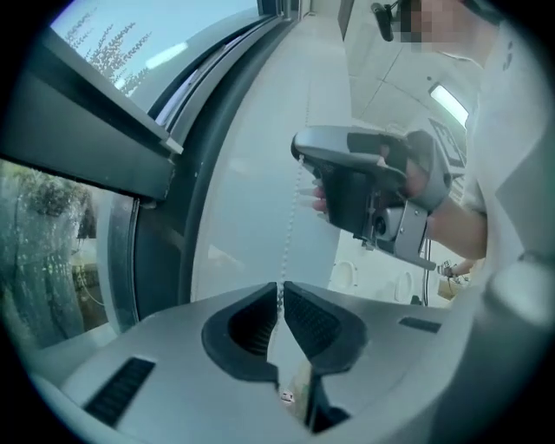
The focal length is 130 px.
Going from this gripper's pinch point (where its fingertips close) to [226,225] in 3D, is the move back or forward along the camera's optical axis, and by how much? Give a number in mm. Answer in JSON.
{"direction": "forward", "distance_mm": 92}

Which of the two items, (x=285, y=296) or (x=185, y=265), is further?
(x=185, y=265)

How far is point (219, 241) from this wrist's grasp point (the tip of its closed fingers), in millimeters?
139

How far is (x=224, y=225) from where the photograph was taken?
0.202 meters

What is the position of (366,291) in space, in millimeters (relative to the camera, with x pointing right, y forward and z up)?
(1194, 1455, -970)

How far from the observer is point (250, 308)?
0.067 m

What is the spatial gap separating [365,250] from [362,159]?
1880mm

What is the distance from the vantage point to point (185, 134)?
0.509 feet

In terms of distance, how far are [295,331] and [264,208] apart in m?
0.162

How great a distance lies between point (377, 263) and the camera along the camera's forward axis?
1.503 m

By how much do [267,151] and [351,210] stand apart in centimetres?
15.9

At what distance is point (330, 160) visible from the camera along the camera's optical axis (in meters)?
0.103

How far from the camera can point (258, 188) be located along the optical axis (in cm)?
20.2

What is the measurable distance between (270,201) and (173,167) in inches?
6.68

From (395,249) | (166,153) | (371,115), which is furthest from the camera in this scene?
(371,115)

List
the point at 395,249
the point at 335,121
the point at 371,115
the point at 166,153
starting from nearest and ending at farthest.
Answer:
the point at 395,249 < the point at 166,153 < the point at 335,121 < the point at 371,115

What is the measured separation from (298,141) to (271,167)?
10.1cm

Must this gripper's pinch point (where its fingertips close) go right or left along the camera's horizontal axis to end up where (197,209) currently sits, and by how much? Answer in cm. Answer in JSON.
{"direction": "left", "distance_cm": 13.6}

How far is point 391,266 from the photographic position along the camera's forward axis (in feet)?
4.826

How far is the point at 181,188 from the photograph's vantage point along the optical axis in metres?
0.172

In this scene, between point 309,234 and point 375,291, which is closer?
point 309,234

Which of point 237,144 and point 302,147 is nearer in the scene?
point 302,147

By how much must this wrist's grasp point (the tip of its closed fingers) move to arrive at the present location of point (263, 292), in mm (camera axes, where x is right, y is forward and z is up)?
(-19, -26, 3)

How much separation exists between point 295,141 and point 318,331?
0.147 metres

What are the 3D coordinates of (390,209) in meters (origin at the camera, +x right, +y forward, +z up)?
(0.098, 0.094, 0.010)

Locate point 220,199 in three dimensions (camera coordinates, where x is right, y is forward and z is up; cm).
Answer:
(-9.6, 20.6, 3.6)

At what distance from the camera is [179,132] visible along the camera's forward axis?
5.67 inches
